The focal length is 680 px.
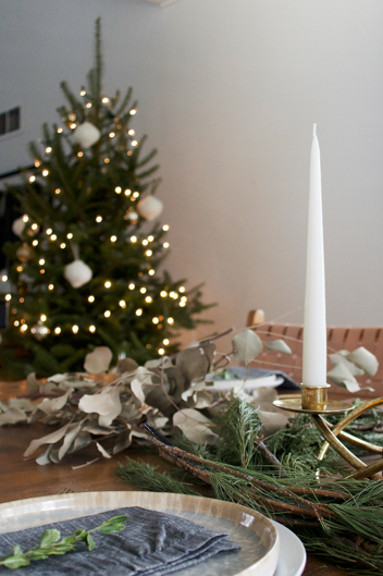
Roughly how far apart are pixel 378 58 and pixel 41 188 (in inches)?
104

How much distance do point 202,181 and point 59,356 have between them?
1.35 metres

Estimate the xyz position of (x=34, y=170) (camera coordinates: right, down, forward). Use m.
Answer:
(-1.13, -0.84, 5.04)

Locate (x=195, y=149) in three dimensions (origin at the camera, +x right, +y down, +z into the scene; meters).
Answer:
(0.03, -0.83, 4.13)

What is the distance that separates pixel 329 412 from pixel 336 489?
0.06 metres

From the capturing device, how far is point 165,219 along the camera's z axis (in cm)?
434

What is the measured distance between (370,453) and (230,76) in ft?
11.3

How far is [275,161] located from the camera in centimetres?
361

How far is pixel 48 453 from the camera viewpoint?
0.71 m

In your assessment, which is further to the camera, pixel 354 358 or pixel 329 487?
pixel 354 358

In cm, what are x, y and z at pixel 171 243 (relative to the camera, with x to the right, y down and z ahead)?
(-12, -28, 430)

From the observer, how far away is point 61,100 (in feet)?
17.1

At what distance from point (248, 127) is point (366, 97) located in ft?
2.64

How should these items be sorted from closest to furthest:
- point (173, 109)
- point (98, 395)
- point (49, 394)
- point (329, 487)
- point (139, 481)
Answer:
point (329, 487) < point (139, 481) < point (98, 395) < point (49, 394) < point (173, 109)

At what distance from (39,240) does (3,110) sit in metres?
2.61

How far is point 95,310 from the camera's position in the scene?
12.0 feet

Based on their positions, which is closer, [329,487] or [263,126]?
[329,487]

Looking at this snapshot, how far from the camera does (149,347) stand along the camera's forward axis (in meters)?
3.54

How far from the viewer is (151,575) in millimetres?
328

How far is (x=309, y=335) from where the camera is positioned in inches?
19.6

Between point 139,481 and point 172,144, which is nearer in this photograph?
point 139,481

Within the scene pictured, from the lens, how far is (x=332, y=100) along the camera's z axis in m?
3.28

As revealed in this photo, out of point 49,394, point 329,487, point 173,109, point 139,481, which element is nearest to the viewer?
point 329,487
